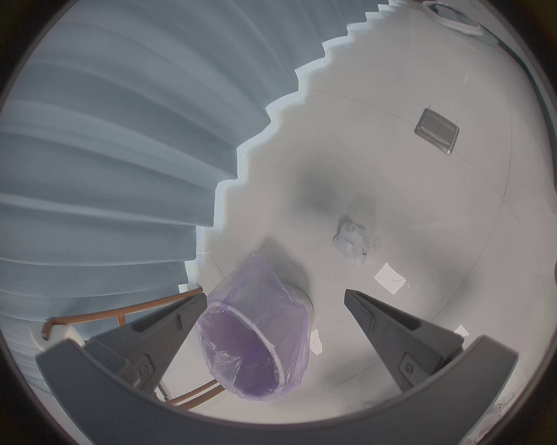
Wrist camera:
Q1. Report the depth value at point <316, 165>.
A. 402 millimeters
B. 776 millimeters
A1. A

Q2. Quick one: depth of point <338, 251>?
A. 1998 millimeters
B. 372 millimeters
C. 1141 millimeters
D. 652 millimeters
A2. B

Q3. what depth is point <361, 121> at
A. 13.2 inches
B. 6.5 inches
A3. A

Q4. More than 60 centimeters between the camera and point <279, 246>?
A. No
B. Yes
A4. A

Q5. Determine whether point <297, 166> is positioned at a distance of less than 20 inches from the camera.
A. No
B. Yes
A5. B

